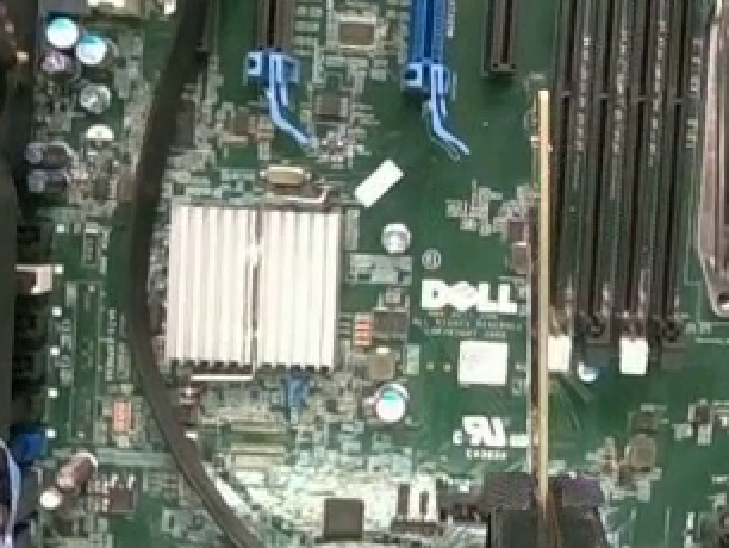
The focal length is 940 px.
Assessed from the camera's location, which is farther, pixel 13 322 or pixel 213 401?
pixel 213 401

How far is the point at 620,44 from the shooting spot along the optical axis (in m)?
0.246

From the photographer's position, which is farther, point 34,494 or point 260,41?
point 34,494

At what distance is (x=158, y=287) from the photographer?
0.262m

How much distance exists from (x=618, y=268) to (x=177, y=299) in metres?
0.118

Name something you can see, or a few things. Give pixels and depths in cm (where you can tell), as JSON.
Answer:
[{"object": "green motherboard", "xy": [441, 349], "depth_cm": 26.0}, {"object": "ram", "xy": [544, 301]}]

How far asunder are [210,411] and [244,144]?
0.240 feet

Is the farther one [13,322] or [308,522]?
[308,522]

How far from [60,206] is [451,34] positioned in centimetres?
11.5

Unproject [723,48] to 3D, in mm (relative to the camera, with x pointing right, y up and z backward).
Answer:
(95, 60, -236)

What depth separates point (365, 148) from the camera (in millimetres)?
256

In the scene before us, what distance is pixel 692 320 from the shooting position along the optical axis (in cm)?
25.5

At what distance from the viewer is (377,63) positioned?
0.253m

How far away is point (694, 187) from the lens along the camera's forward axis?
25.0cm

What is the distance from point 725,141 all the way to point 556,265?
0.189ft

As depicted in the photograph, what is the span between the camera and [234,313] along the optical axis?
0.256 meters

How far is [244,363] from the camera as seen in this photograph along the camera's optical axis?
0.848 feet

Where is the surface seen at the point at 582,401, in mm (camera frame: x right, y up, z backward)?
(61, -36, -259)
